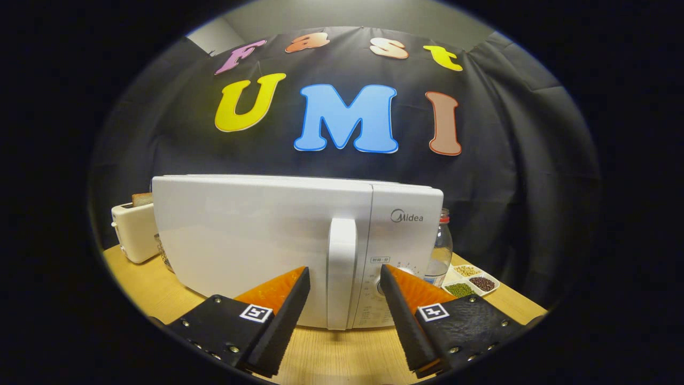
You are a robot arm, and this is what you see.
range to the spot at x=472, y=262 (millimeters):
536
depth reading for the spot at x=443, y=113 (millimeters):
493
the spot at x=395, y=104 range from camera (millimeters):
487
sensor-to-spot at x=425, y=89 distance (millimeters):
482
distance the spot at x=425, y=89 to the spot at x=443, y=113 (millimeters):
130
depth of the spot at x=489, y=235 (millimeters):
509
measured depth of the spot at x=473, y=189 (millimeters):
523
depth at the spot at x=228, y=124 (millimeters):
488
